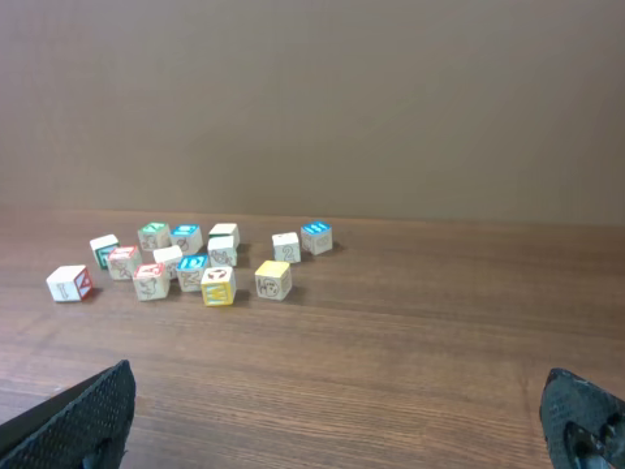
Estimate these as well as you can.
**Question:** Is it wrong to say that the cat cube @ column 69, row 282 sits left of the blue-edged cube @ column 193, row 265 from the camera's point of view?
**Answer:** No

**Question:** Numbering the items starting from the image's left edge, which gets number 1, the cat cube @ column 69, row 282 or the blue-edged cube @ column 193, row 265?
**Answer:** The cat cube

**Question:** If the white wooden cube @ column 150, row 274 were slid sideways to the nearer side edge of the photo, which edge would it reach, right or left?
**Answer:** Left

